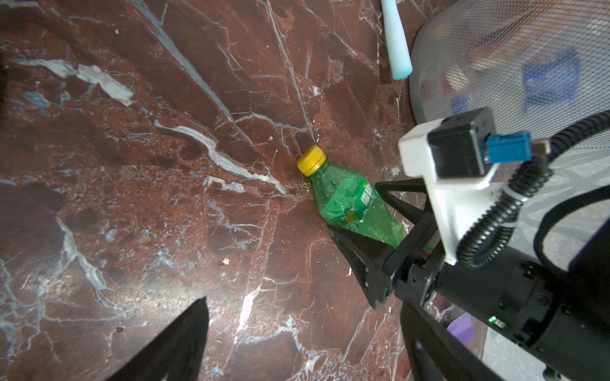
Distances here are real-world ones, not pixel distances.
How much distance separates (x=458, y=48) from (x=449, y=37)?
0.078 ft

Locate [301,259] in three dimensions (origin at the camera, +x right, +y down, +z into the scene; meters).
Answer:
(-0.002, 0.075, 0.246)

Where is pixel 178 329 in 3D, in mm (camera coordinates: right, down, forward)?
(-44, 46, 75)

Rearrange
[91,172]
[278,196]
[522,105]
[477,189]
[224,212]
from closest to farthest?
1. [477,189]
2. [91,172]
3. [224,212]
4. [278,196]
5. [522,105]

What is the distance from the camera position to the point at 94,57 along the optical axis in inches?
5.78

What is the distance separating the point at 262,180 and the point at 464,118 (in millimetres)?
166

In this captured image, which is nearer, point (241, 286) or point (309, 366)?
point (241, 286)

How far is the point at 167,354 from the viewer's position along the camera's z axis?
6.8 cm

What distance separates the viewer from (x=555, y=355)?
0.409 ft

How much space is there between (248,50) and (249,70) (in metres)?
0.017

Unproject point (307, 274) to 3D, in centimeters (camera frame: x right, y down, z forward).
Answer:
(0.4, 9.3, 25.1)

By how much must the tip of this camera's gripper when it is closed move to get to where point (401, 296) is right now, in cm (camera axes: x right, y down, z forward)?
(7.8, 2.8, 7.5)

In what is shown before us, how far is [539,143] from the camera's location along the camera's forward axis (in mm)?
105

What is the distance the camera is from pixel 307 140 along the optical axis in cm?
24.3

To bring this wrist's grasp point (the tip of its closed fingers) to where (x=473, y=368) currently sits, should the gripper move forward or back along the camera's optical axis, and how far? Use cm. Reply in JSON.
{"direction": "back", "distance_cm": 3.6}

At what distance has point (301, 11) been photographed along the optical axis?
232 mm

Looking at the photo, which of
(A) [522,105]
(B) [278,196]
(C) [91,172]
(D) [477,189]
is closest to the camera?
(D) [477,189]

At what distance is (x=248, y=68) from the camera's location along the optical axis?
0.668 ft

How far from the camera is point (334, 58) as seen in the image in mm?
258

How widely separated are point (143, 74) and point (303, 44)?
15.7 centimetres

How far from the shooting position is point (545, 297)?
0.131 m

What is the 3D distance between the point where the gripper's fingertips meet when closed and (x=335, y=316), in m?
0.216

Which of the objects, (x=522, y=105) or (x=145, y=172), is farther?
(x=522, y=105)

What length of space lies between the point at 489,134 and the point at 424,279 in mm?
93

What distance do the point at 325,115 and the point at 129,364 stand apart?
0.806 feet

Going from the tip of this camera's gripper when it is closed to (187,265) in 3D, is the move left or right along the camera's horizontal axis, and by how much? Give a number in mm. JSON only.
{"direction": "left", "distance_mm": 98}

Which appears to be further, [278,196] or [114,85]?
[278,196]
